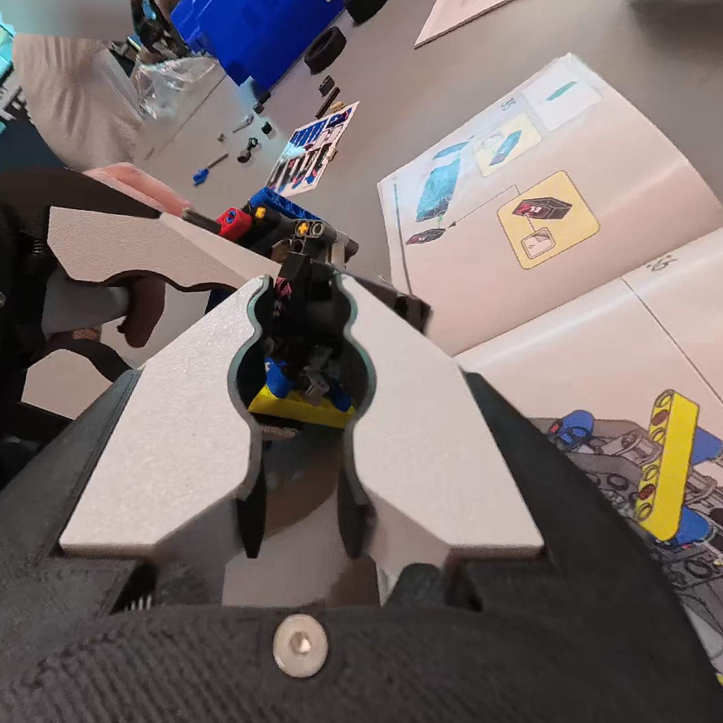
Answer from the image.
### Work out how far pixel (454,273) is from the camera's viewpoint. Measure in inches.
7.2 in

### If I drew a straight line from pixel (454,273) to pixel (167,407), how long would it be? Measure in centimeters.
13.1 cm

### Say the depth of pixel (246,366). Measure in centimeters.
9.8 cm

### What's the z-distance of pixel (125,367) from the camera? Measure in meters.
0.167 m

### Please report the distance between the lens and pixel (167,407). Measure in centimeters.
8.2 cm

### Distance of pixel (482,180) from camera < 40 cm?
Yes

